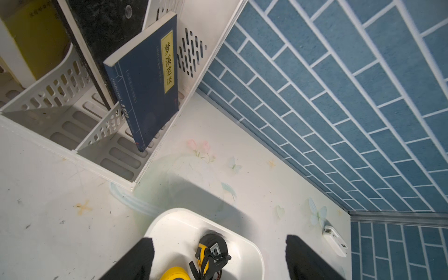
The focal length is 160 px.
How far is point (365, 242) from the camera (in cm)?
60.5
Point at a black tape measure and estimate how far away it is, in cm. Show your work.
Location: (212, 256)
Edge pixels: (196, 252), (224, 265)
Size in the image = sqrt((224 - 196)^2 + (265 - 252)^2) = 31 px
Real size ≈ 6.2 cm
Depth = focal length * real size / size in the image = 160 * 6.2 / 31 = 32.0 cm
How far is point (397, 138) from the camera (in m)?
0.35
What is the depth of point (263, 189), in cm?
46.0
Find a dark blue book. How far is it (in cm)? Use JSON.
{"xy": [140, 67], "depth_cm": 19.7}
